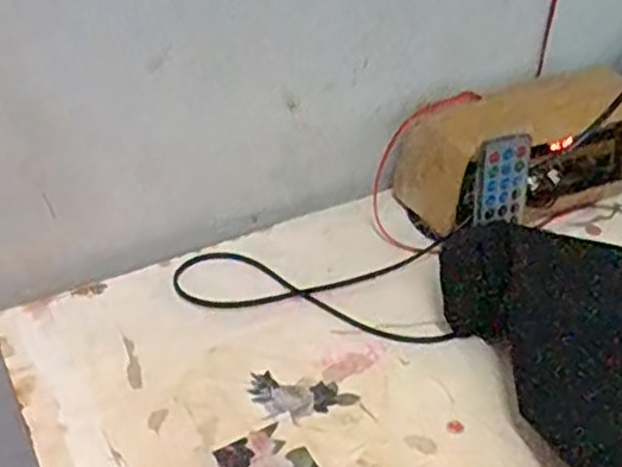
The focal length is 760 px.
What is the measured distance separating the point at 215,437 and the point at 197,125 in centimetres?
19.9

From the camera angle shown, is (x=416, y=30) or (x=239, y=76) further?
(x=416, y=30)

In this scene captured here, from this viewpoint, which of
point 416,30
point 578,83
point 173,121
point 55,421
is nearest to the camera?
point 55,421

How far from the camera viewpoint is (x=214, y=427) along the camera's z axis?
16.33 inches

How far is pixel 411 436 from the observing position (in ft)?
1.353

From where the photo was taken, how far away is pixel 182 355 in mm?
453

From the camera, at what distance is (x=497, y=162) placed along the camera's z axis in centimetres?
50.4

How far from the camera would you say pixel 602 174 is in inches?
23.11

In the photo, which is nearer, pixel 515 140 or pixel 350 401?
pixel 350 401

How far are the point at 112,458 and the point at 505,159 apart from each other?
0.308 metres

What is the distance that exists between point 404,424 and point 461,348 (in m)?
0.070

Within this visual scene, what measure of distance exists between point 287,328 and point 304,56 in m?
0.180

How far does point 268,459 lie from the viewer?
1.307 feet

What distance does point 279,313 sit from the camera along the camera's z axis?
1.580 feet

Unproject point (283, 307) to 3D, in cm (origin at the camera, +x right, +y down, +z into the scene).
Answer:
(-1.8, 4.7, 48.5)

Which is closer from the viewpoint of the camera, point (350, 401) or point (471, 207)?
point (350, 401)

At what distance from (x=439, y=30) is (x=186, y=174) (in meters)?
0.210

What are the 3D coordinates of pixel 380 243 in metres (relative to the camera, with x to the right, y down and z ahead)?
(0.049, 0.007, 0.534)

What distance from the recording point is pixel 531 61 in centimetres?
60.6

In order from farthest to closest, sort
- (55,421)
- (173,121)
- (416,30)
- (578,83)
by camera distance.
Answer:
(578,83) > (416,30) > (173,121) > (55,421)

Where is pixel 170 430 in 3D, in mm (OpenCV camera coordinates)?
(-78, 109, 414)

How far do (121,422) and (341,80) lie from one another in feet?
0.891

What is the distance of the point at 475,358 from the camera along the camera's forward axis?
0.457 m
